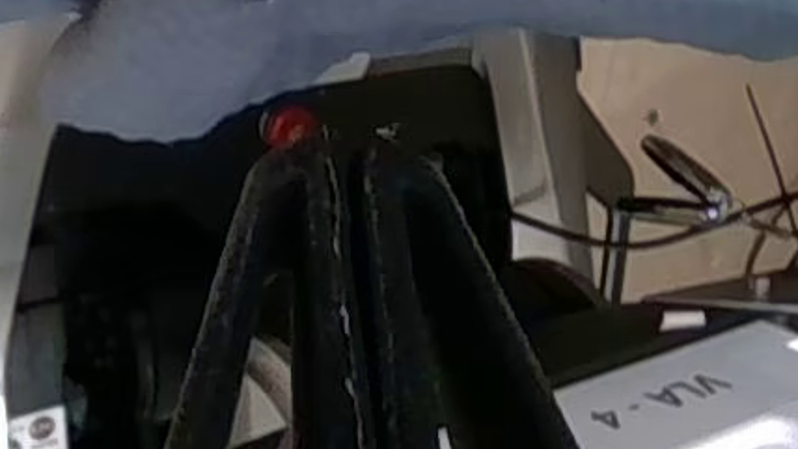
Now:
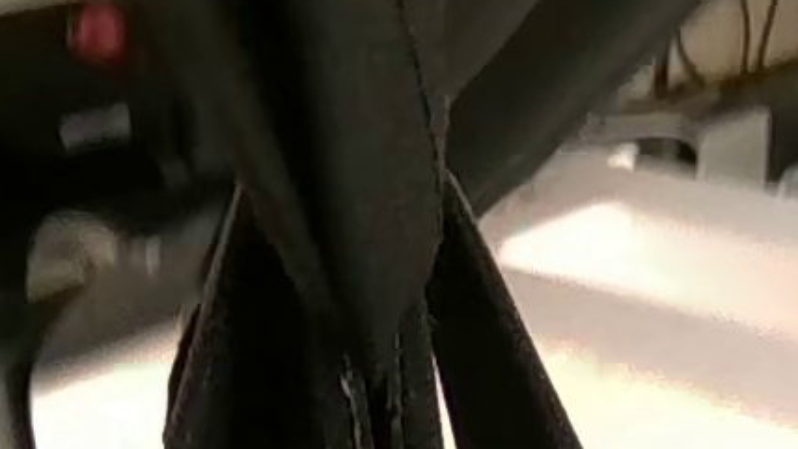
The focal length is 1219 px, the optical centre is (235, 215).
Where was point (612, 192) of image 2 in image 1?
[789, 395]
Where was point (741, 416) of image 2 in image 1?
out of view
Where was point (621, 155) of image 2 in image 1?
out of view
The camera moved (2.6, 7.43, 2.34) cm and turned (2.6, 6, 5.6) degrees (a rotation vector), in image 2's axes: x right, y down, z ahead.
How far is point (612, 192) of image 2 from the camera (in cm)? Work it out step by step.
In image 1: (789, 395)
Lens distortion: small
With the camera's turn undone = (789, 395) rotated by (-2.6, -6, -5.6) degrees = (661, 396)
Disparity in y = 396 - 192 = 204 px
Pixels from centre = 396 - 215 = 181 px
Depth = (focal length * move down - pixels from centre * move ahead) / disparity = (1219 * 7.43 - 181 * 2.34) / 204 = (9057.17 - 423.54) / 204 = 8633.63 / 204 = 42.3 cm
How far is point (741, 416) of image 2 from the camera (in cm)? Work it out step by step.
In image 1: out of view, so can't triangulate
Depth ~ 26.7 cm
